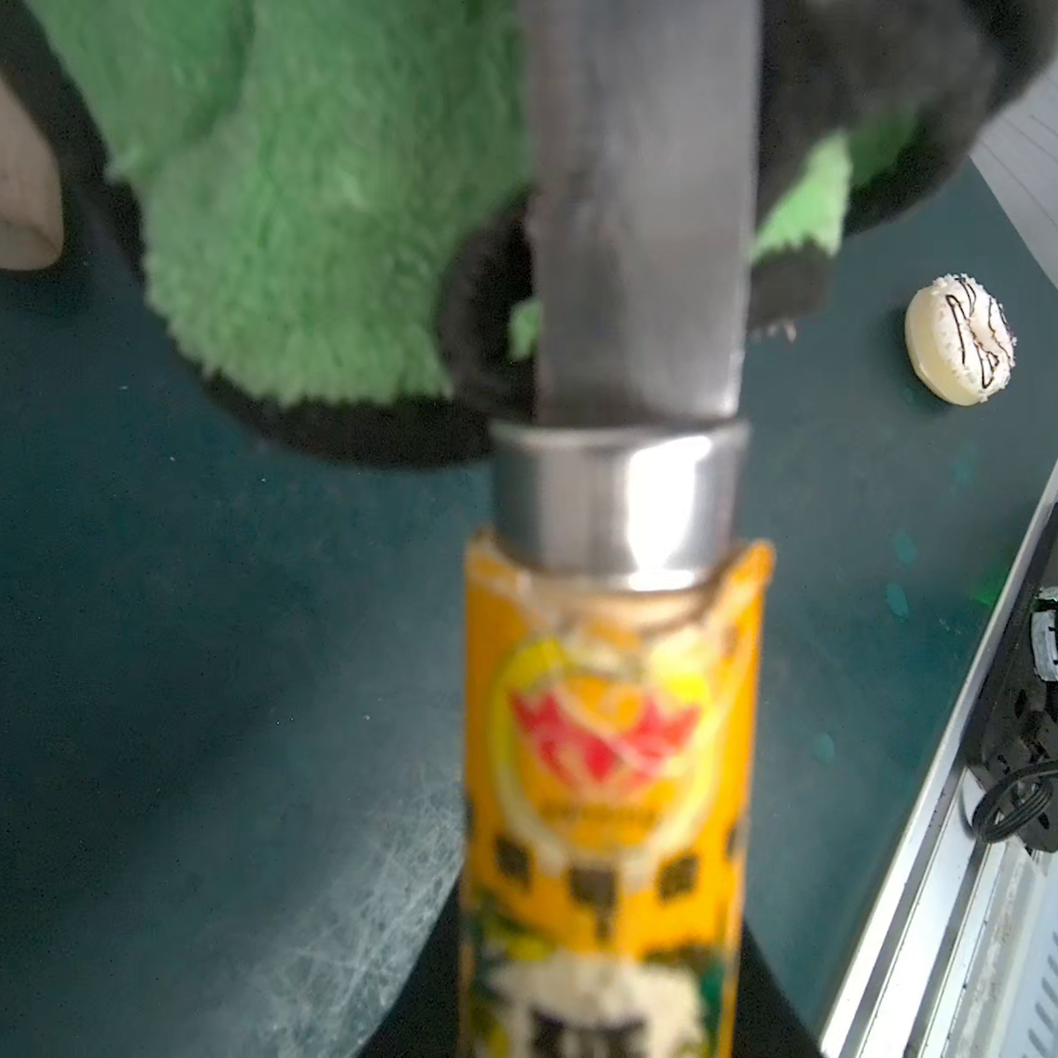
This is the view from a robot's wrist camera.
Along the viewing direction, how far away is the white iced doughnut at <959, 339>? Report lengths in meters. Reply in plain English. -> The distance between the lens and the white iced doughnut at <959, 339> is 0.321 m.
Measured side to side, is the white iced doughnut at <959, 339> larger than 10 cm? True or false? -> false
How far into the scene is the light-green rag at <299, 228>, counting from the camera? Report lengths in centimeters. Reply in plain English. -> Seen from the camera, the light-green rag at <299, 228> lies at a depth of 5.8 cm.
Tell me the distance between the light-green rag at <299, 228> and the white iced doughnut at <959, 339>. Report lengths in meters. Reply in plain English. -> The 3D distance between the light-green rag at <299, 228> and the white iced doughnut at <959, 339> comes to 0.355 m.
